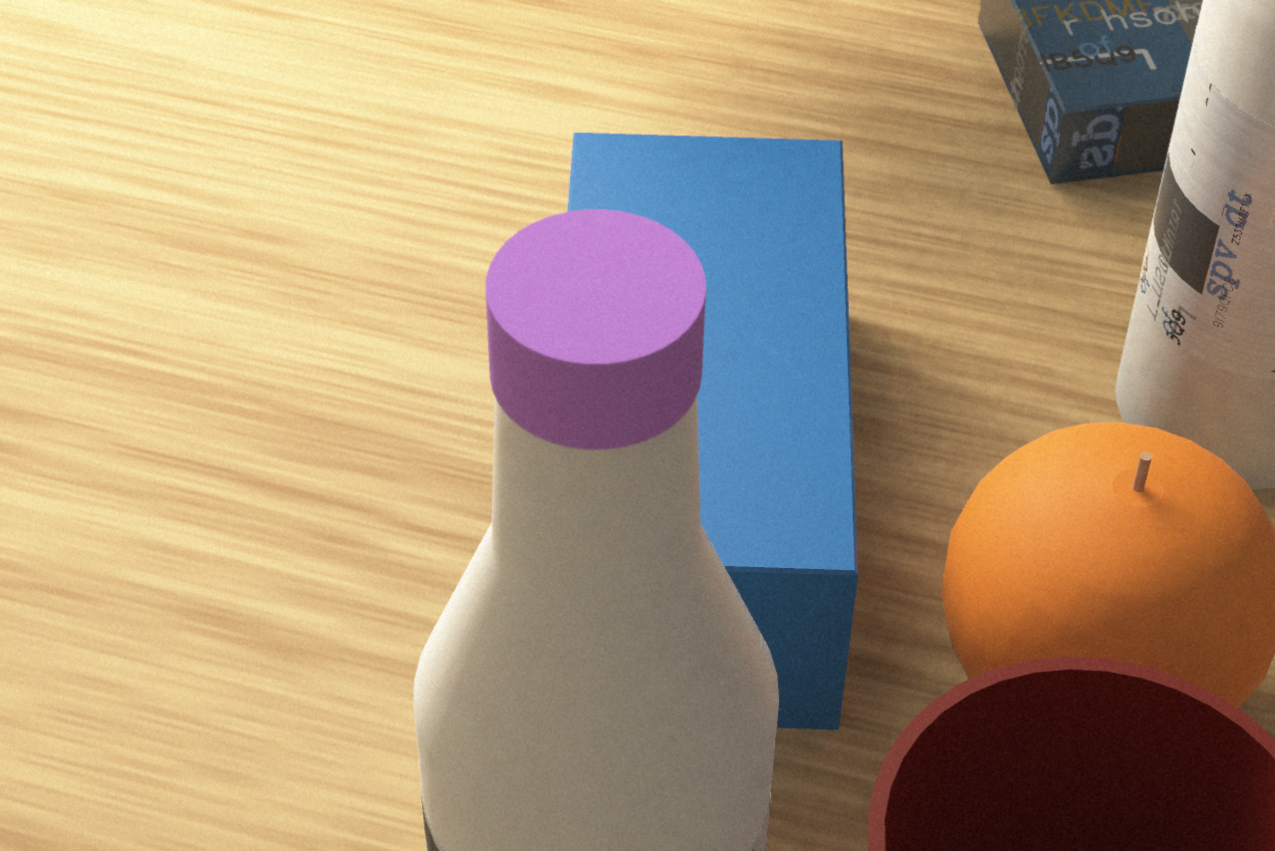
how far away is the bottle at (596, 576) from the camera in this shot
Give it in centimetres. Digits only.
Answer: 35.3
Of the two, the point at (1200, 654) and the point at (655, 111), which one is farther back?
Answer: point at (655, 111)
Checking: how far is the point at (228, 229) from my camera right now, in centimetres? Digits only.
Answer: 67.3
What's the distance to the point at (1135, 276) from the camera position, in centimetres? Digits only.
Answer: 66.5
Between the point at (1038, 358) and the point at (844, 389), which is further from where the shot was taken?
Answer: point at (1038, 358)
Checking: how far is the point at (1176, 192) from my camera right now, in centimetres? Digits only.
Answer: 57.1
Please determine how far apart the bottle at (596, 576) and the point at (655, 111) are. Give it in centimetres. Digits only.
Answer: 37.4
